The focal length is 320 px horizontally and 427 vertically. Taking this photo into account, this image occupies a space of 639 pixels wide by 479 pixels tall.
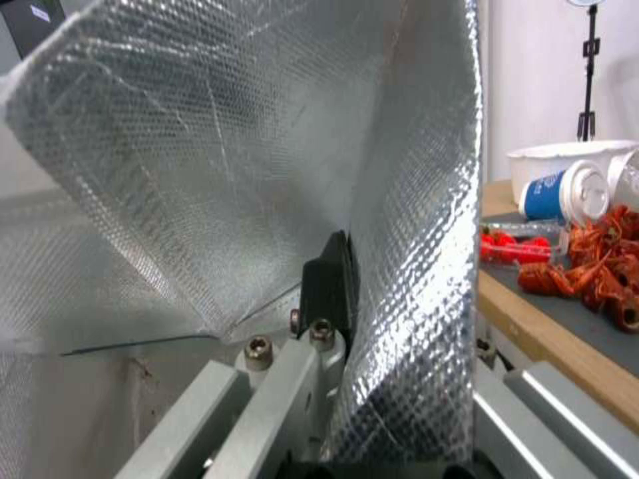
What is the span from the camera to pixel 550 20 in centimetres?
103.7

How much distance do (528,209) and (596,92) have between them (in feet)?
1.84

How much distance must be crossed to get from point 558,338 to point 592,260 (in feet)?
0.41

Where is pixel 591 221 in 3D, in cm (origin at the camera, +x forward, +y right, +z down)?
(52.4, 43.9, -2.7)

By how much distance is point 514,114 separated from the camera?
4.083 feet

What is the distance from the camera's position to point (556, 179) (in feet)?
1.83

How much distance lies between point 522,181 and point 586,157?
0.394 ft

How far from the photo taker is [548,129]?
1.10 m

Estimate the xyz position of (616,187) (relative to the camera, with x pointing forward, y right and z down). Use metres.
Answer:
(0.531, 0.486, -0.068)

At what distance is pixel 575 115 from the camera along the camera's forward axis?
38.88 inches

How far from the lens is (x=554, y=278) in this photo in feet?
1.20

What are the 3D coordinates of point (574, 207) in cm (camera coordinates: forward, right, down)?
(52.1, 41.0, -4.3)

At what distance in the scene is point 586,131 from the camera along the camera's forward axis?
80.1cm

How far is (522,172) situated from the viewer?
2.265 feet

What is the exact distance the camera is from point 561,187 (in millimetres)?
536

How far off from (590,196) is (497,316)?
300 millimetres
